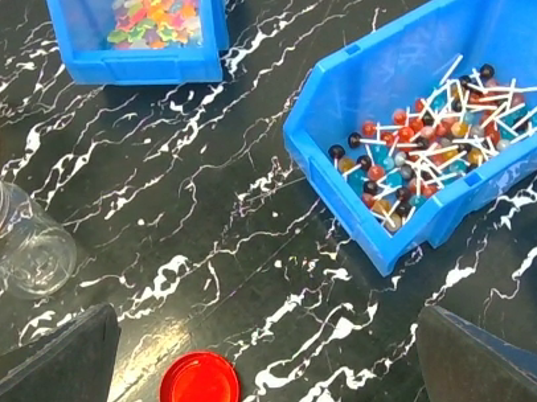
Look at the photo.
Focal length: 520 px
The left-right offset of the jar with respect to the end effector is 19 cm left.
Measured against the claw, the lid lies left.
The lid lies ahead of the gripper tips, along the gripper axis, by 10 cm.
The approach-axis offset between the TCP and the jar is 17 cm.
